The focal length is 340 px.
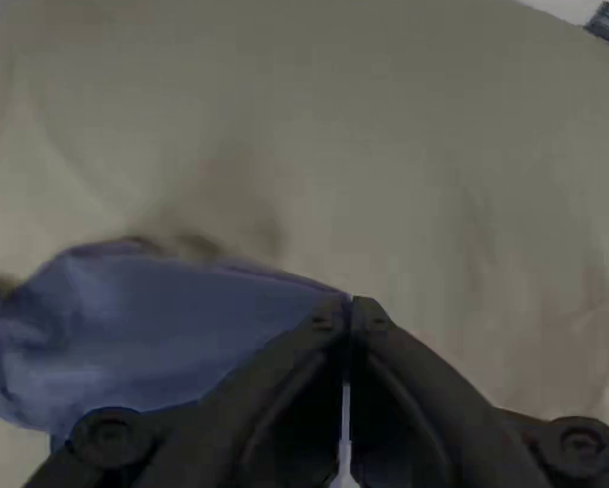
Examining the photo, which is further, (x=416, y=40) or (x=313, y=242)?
(x=416, y=40)

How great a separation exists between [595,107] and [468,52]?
341 millimetres

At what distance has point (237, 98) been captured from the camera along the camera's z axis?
375 millimetres

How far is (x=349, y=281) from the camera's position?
1.052 feet

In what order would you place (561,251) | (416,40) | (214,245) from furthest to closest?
(416,40) → (561,251) → (214,245)

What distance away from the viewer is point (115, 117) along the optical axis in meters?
0.34

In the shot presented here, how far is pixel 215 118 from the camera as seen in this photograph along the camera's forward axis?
1.185 ft

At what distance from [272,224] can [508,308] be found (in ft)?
0.89

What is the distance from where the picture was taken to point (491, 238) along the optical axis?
356 millimetres

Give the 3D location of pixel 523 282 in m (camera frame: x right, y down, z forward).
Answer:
(0.251, 0.058, 0.342)

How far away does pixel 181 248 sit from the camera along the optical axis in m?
0.31

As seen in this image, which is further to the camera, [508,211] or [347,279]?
[508,211]

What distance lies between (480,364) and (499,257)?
0.13 meters

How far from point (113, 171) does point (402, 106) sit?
36.4cm

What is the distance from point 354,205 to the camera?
34.8 centimetres

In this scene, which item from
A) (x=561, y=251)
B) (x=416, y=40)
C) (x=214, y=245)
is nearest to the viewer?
(x=214, y=245)

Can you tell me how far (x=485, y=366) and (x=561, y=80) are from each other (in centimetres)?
61.9

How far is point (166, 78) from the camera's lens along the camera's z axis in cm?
37.2

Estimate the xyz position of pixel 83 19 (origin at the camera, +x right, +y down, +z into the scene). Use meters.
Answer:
(-0.382, -0.330, 0.393)

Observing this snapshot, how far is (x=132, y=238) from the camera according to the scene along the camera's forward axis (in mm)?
305

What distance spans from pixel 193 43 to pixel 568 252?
595 mm

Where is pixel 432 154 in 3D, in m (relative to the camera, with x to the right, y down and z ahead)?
(0.158, -0.107, 0.385)

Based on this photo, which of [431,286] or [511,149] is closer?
[431,286]
